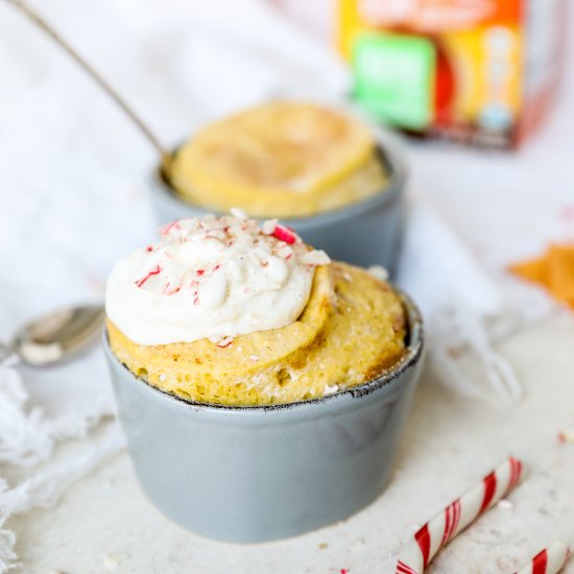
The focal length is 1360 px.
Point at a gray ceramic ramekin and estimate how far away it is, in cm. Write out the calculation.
Position in the image: (267, 453)
Opposite edges: (136, 469), (399, 434)
Size in pixels = √((399 - 136)² + (469 - 434)²) = 265 px
True size ≈ 7.2 cm
Depth = focal length × true size / size in pixels = 1360 × 7.2 / 265 = 37.0 cm
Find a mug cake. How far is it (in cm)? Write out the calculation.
Position in the image: (257, 378)
Opposite edges: (160, 234), (351, 512)
Size in pixels = √((351 - 160)² + (512 - 234)²) = 337 px
True size ≈ 9.1 cm
Depth = focal length × true size / size in pixels = 1360 × 9.1 / 337 = 36.7 cm
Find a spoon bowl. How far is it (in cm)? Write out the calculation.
Position in the image: (58, 335)
Opposite edges: (14, 353), (104, 314)
Size in pixels = √((104 - 14)² + (353 - 314)²) = 98 px
True size ≈ 3.4 cm
Depth = focal length × true size / size in pixels = 1360 × 3.4 / 98 = 47.2 cm
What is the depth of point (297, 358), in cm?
35.7
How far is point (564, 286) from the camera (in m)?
0.48
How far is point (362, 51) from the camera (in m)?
0.63
